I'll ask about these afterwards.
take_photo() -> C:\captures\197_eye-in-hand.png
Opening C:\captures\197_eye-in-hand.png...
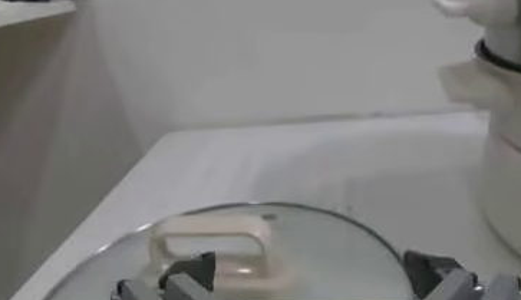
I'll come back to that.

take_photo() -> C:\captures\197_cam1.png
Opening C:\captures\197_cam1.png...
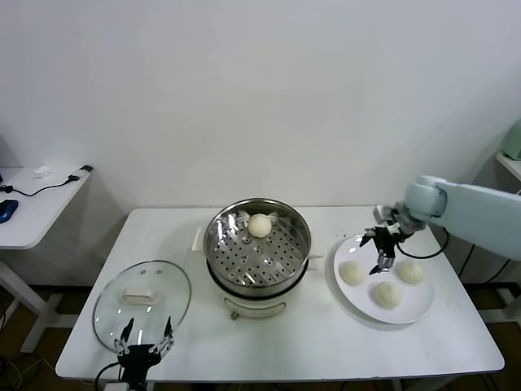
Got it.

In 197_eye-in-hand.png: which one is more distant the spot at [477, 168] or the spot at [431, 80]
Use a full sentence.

In terms of distance to the camera, between the spot at [477, 168] and the spot at [431, 80] the larger belongs to the spot at [431, 80].

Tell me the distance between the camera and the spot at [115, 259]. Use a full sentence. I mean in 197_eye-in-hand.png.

The camera is separated from the spot at [115, 259] by 0.419 m.

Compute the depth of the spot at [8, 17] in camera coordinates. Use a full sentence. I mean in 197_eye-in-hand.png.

From where the picture was taken, the spot at [8, 17] is about 0.556 m away.

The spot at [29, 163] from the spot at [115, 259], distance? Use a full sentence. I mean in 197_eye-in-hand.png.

The distance from the spot at [29, 163] to the spot at [115, 259] is 0.444 m.

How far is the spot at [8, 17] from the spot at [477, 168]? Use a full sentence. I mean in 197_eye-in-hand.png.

The spot at [8, 17] and the spot at [477, 168] sit about 0.554 m from each other.

